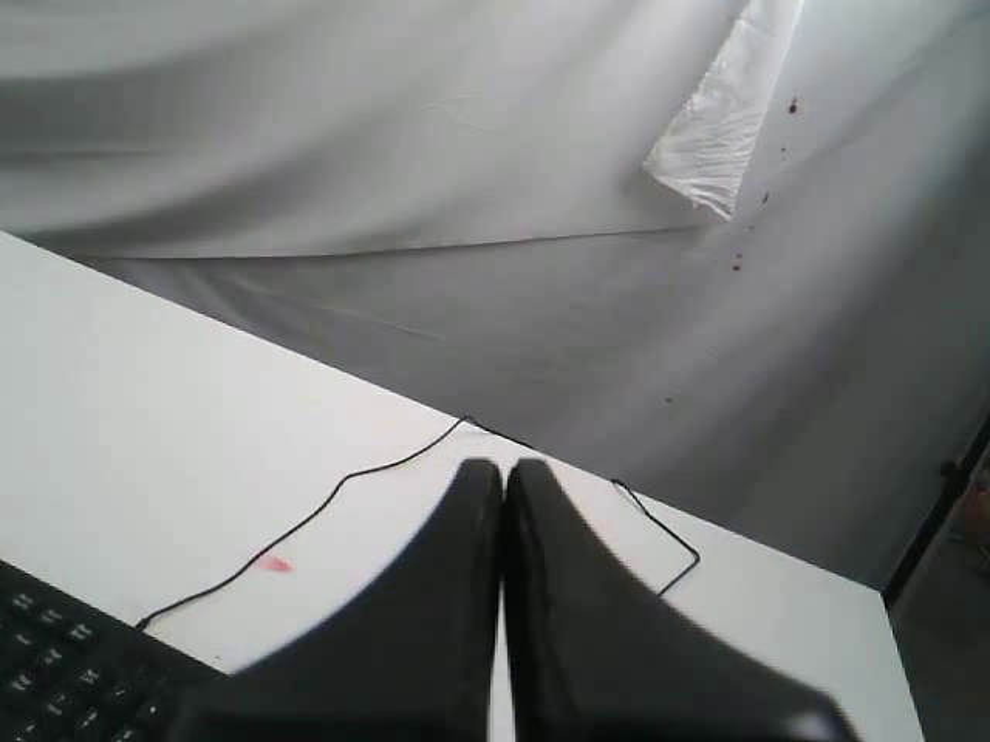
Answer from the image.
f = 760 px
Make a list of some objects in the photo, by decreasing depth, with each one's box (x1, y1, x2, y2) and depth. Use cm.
1. gray fabric curtain: [0, 0, 990, 586], 124.0 cm
2. black keyboard: [0, 561, 220, 742], 38.8 cm

